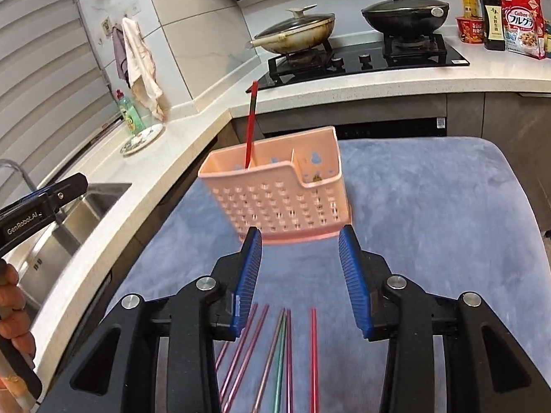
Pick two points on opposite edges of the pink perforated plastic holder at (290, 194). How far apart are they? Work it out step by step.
True size ≈ 15.9 cm
Edge pixels: (264, 139), (284, 242)
Size in pixels = √((284 - 264)² + (242 - 139)²) = 105 px
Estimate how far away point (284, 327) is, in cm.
27.9
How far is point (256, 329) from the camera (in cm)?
28.2
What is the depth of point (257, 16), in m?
1.14
